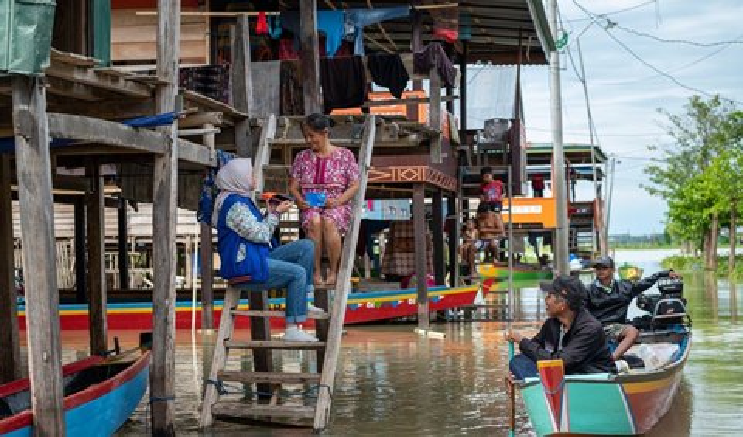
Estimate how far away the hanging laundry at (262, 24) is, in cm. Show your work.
Opposite edges: (261, 12), (262, 34)
Actual span ≈ 29.6 cm
Span in the image = √((262 − 261)² + (34 − 12)²) = 22 px
Focal length ≈ 1340 px
Distance from the camera = focal length × actual span ÷ span in the image = 1340 × 29.6 ÷ 22 = 1802.9 cm
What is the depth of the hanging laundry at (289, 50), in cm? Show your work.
Opposite edges: (288, 38), (288, 60)
Actual span ≈ 31.0 cm
Span in the image = 60 − 38 = 22 px
Distance from the camera = focal length × actual span ÷ span in the image = 1340 × 31.0 ÷ 22 = 1888.2 cm
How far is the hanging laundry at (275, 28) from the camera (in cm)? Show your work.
Opposite edges: (274, 16), (276, 39)
Actual span ≈ 31.6 cm
Span in the image = √((276 − 274)² + (39 − 16)²) = 23 px
Distance from the camera = focal length × actual span ÷ span in the image = 1340 × 31.6 ÷ 23 = 1841.0 cm
